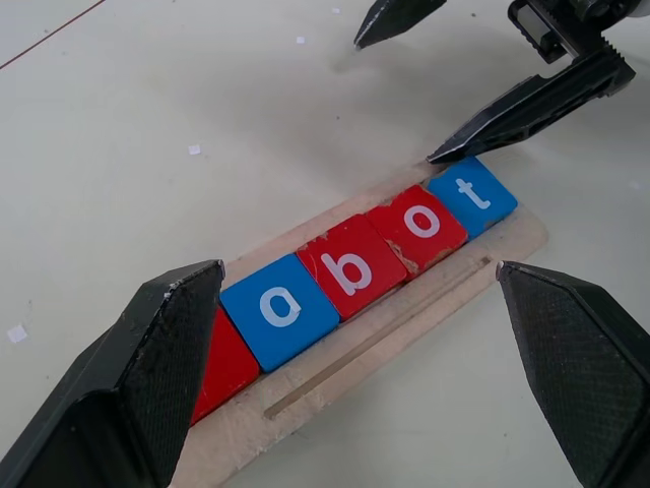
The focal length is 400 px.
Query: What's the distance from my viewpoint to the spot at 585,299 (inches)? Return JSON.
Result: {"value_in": 2.8}
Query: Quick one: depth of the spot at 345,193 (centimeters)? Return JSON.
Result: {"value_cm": 17.5}
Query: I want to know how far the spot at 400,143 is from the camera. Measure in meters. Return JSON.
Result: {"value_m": 0.192}
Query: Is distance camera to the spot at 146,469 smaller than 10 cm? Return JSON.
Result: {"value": true}
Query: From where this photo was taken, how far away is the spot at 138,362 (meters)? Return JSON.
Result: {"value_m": 0.061}
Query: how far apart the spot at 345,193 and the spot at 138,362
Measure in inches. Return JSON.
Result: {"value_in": 5.0}
